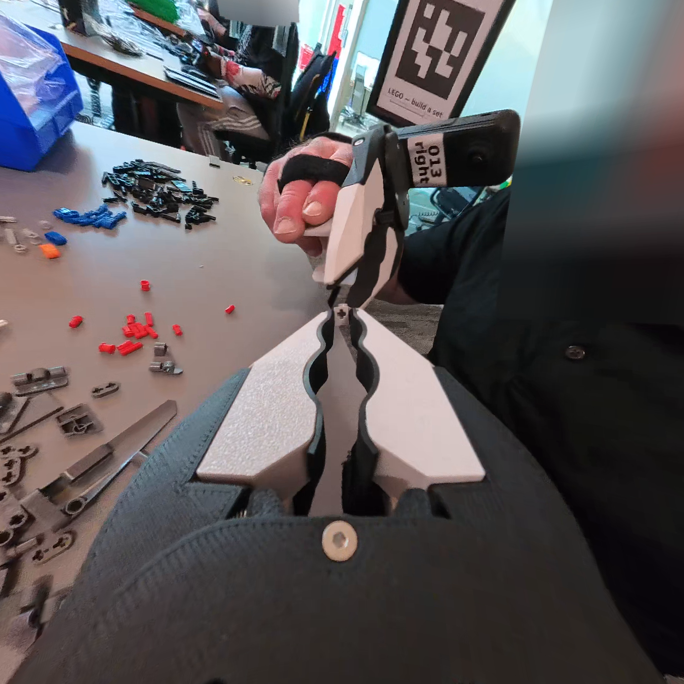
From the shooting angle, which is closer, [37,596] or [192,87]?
[37,596]

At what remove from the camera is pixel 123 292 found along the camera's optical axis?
26.7 centimetres

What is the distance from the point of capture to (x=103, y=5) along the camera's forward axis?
151.1cm

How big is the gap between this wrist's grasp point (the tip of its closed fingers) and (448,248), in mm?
318

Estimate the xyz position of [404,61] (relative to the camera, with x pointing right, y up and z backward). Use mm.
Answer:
(155, 699, -714)

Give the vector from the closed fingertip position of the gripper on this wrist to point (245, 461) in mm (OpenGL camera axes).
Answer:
(-22, -43, 86)

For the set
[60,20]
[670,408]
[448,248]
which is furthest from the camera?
[60,20]

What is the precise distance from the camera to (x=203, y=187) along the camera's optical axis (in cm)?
46.3

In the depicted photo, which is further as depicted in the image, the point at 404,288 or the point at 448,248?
the point at 404,288

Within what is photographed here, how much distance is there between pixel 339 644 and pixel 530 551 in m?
0.036

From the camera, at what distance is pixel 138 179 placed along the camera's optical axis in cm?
39.8

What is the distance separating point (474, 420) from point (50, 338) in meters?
0.288

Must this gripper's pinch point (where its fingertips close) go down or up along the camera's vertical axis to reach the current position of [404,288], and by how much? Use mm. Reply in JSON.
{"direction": "up", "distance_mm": 74}

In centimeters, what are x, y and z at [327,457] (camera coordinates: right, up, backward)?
(-1.1, -9.2, -22.9)

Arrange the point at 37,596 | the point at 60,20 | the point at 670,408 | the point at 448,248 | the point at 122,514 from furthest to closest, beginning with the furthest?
the point at 60,20 > the point at 448,248 > the point at 670,408 > the point at 37,596 > the point at 122,514

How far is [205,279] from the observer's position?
1.042 feet

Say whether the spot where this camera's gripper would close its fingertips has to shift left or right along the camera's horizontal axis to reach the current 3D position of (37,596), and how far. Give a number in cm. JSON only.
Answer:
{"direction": "left", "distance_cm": 13.6}

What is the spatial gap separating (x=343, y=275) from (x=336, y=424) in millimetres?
145

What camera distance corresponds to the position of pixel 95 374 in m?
0.208

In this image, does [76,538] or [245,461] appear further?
[76,538]

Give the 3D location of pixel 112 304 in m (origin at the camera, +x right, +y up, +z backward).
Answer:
(-0.203, 0.033, -0.253)

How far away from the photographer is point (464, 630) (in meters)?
0.040

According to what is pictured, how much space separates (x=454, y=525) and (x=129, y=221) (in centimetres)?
43.3

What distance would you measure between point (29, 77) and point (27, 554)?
0.519 metres

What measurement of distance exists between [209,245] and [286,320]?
0.493ft

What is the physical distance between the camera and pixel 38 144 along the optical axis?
1.036 ft

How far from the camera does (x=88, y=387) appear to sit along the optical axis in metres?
0.200
